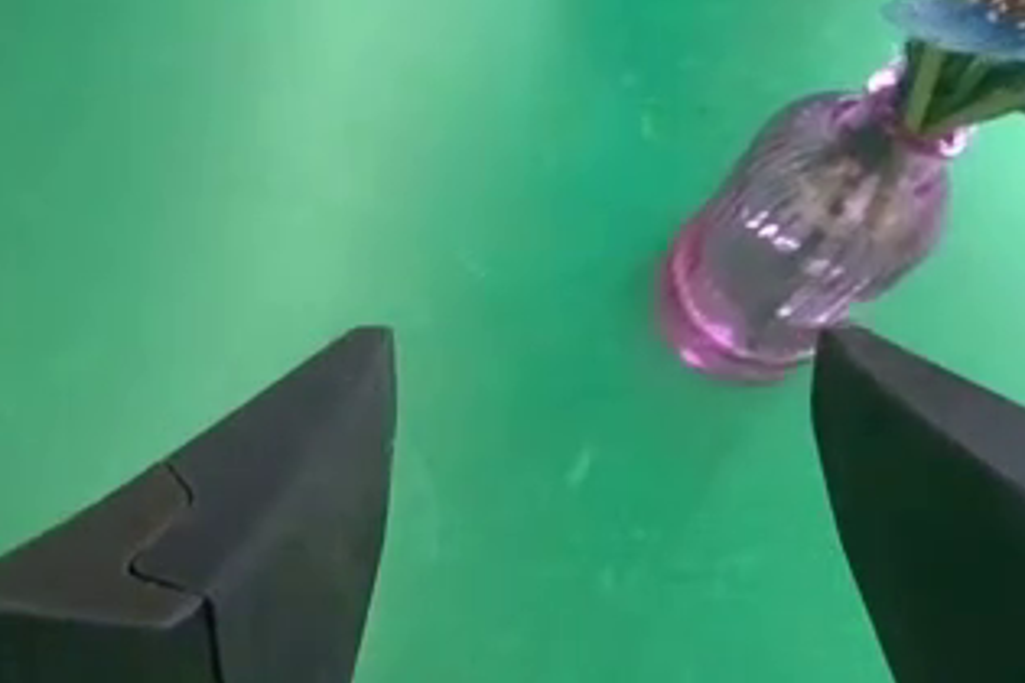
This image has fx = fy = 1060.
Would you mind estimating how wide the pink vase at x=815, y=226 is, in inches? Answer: Around 2.1 inches, I'd say.
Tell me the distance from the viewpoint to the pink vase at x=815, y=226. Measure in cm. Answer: Looks like 30.1 centimetres.
